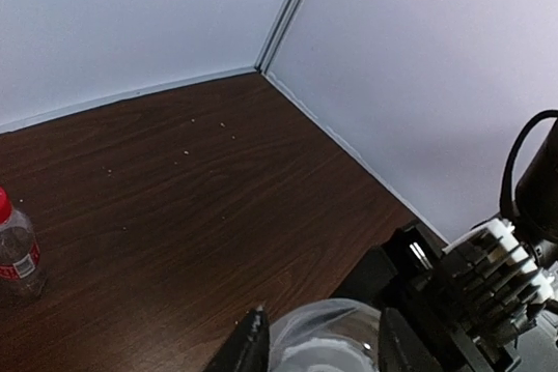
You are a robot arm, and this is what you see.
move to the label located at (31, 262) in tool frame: 281 millimeters to the left; 118 millimeters down; 110 millimeters forward.
